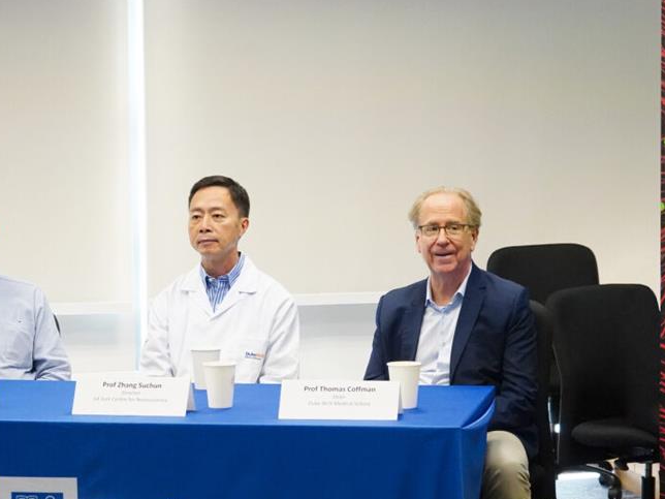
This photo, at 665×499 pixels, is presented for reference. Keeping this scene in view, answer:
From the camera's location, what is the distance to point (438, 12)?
18.3 feet

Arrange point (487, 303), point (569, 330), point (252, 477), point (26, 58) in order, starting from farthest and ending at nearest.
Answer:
1. point (26, 58)
2. point (569, 330)
3. point (487, 303)
4. point (252, 477)

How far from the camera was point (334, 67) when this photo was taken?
5510 mm

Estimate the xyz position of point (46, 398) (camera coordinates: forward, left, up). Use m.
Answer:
(2.93, 0.71, -0.37)

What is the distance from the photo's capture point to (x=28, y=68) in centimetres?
527

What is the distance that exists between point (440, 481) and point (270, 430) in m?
0.38

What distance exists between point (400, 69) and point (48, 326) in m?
2.46

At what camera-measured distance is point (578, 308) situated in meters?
4.10

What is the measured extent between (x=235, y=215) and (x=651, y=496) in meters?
1.95

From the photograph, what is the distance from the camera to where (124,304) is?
5330 millimetres

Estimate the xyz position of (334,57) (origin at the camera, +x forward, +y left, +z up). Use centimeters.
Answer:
(551, -1, 89)

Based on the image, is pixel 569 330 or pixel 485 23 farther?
pixel 485 23

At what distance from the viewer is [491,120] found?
5.62m

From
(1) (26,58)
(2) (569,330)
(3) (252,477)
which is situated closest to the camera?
(3) (252,477)

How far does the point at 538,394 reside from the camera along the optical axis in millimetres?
3254

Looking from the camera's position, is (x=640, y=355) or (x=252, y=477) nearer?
(x=252, y=477)

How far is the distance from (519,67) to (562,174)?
55cm

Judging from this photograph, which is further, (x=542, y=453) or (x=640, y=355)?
(x=640, y=355)

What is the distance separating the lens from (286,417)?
2.57 metres

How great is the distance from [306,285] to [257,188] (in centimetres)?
51

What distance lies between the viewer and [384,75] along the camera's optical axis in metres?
5.55

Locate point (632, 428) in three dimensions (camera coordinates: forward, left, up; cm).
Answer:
(401, -104, -62)

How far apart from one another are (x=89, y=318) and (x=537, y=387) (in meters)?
2.74
